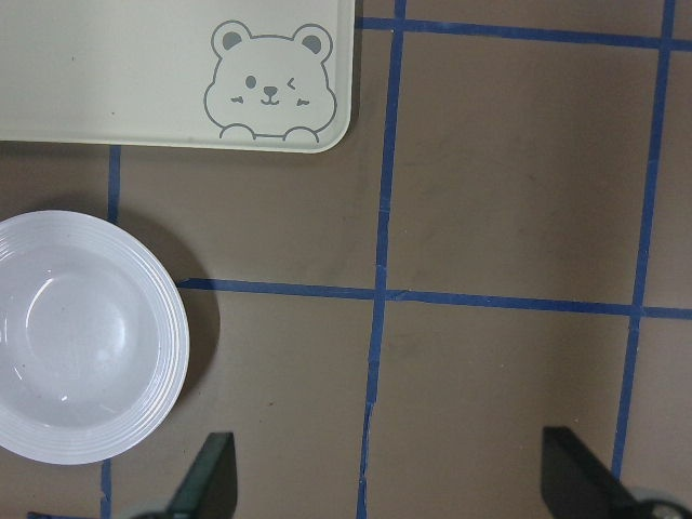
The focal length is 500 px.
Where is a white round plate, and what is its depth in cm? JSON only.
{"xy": [75, 368], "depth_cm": 45.6}
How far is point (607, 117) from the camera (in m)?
0.443
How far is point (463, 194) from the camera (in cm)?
44.9
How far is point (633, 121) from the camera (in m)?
0.443
